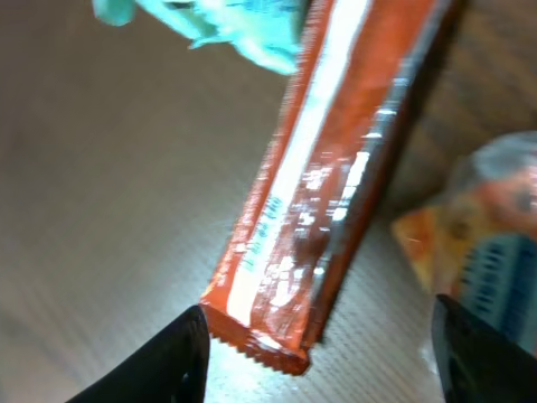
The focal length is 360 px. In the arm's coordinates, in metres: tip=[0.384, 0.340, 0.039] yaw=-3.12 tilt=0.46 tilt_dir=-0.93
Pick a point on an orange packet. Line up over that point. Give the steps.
Orange packet: pixel (271, 292)
Spot straight below the gripper: (338, 294)
Error right in the picture ≈ -0.022 m
Error up in the picture ≈ 0.000 m
Picture right, in the arm's axes = (cos(yaw), sin(yaw)) = (cos(-3.12), sin(-3.12)) = (-1.000, -0.022)
Picture up, in the arm's axes = (-sin(yaw), cos(yaw)) = (0.022, -1.000)
Move = error right × picture right + error up × picture up = -0.022 × (-1.000, -0.022) + 0.000 × (0.022, -1.000) = (0.022, 0.000) m
Target = tip + move = (0.384, 0.340) + (0.022, 0.000) = (0.406, 0.340) m
Length of the move = √(0.022² + 0.000²) = 0.022 m
Lined up to begin with (within 0.02 m)? 0.022 ≥ 0.02, so no
